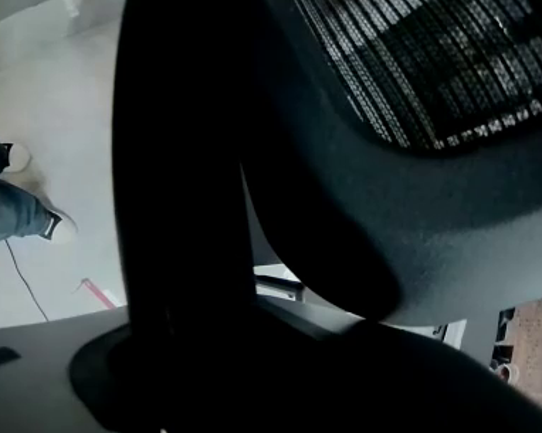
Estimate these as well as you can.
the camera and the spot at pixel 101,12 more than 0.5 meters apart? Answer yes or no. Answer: Yes
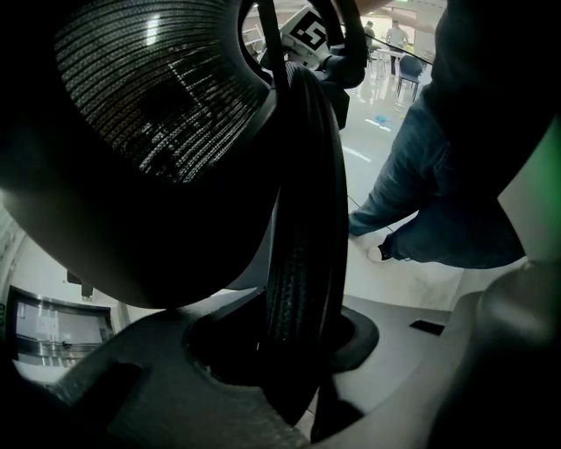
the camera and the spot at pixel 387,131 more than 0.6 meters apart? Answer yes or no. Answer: Yes
